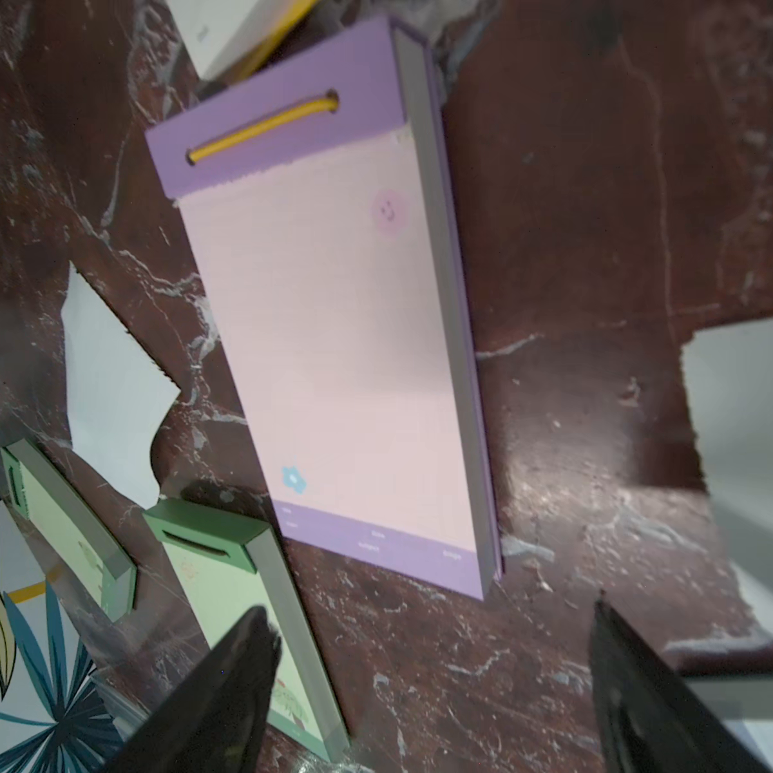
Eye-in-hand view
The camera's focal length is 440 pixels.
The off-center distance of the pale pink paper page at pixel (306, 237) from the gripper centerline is 0.036 m to the left.
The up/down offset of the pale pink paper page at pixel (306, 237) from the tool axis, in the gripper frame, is 0.066 m up.
